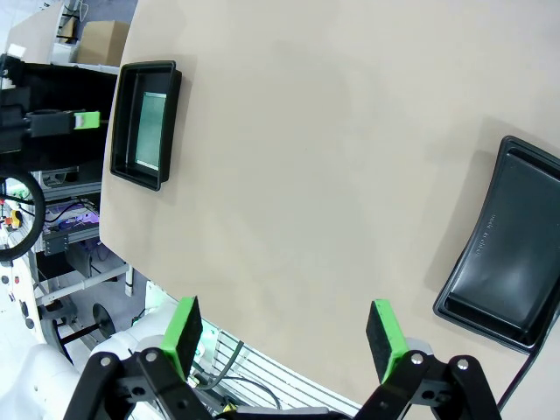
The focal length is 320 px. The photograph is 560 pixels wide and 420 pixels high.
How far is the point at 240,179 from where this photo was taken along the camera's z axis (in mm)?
397

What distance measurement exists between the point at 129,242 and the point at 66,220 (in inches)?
65.85

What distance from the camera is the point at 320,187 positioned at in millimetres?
350

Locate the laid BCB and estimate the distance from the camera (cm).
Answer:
[150, 120], 45.1 cm

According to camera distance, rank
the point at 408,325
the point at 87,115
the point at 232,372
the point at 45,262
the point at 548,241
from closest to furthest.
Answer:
the point at 548,241, the point at 408,325, the point at 87,115, the point at 232,372, the point at 45,262

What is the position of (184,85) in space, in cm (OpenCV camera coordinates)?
(-14.1, -19.4, 41.5)

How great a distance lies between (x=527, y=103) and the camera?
0.229 m

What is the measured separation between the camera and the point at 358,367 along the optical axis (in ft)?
1.202

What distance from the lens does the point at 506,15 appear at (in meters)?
0.214

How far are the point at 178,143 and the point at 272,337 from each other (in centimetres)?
31.2

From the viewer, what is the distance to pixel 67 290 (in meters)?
1.494

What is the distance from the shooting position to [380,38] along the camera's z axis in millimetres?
286

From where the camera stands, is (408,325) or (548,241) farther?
(408,325)

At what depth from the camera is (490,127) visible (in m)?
0.254

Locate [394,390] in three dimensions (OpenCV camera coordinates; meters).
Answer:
(0.032, 0.049, 0.076)

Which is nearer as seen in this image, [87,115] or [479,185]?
[479,185]

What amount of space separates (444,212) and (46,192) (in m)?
1.588

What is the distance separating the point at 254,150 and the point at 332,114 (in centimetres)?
10.8
